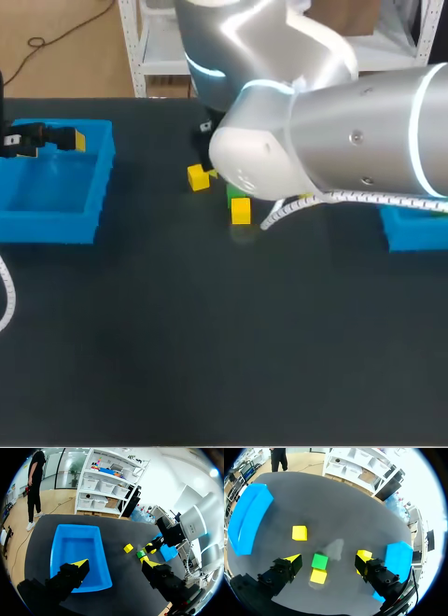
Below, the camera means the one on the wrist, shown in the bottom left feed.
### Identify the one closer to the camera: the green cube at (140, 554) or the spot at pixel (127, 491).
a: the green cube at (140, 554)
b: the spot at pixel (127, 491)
a

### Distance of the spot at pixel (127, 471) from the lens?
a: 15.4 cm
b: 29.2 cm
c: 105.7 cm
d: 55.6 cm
c

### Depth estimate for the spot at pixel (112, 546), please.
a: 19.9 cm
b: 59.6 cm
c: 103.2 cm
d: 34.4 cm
d

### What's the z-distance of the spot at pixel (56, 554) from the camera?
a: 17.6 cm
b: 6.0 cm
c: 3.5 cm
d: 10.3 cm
a

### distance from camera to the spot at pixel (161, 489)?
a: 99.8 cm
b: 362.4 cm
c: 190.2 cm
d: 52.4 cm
c

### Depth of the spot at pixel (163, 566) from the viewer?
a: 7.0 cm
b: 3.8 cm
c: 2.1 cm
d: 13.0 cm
a

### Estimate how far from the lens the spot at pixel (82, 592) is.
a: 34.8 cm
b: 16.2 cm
b

